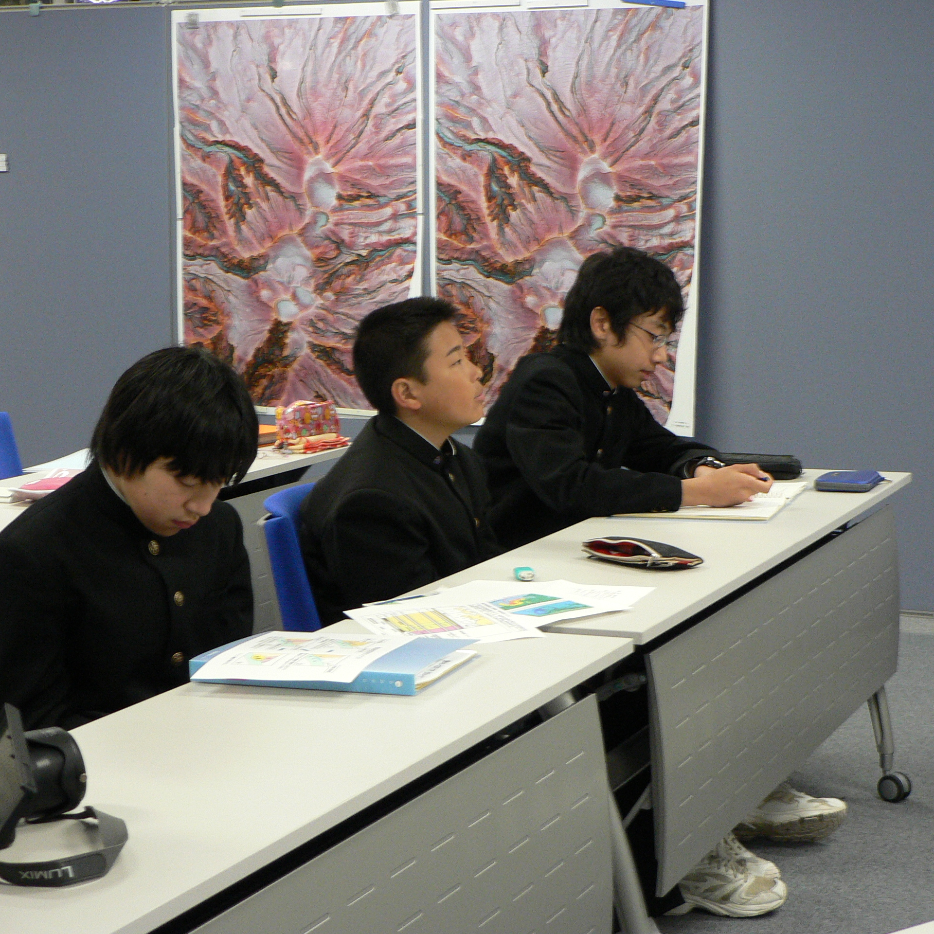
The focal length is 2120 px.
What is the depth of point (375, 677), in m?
2.842
